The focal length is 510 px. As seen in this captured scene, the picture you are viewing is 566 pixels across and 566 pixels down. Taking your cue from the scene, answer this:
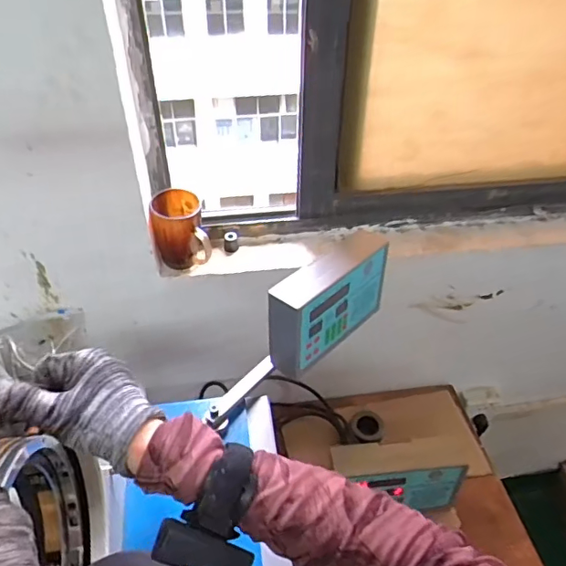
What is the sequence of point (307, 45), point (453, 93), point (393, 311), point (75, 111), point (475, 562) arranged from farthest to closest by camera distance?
point (393, 311)
point (453, 93)
point (307, 45)
point (75, 111)
point (475, 562)

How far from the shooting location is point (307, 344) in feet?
2.499

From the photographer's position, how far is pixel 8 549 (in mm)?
312

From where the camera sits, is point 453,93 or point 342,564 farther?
point 453,93

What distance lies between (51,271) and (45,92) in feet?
0.953

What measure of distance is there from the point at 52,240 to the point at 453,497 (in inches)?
31.80

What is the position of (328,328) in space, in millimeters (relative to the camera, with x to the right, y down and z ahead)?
(70, 70, 794)

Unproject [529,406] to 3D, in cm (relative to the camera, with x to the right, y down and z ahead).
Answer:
(64.3, 32.3, 134.1)

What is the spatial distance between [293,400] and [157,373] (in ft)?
0.942

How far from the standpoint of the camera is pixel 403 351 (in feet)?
3.482

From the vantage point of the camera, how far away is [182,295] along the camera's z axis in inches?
35.56

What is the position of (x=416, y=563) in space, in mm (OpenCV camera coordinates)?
(91, 191, 349)

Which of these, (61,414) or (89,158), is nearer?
(61,414)

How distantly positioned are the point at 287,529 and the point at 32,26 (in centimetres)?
59.0

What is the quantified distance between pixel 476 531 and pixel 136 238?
31.10 inches

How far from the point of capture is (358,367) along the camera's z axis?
112.7cm

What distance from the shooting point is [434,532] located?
361 mm

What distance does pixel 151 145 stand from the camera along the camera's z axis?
0.782 m

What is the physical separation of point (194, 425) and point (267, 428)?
0.421m

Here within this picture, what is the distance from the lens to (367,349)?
109.9 cm

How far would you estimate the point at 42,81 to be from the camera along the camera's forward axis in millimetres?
623

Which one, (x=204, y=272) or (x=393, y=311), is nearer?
(x=204, y=272)

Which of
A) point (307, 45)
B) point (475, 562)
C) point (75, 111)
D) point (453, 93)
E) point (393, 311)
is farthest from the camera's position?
point (393, 311)
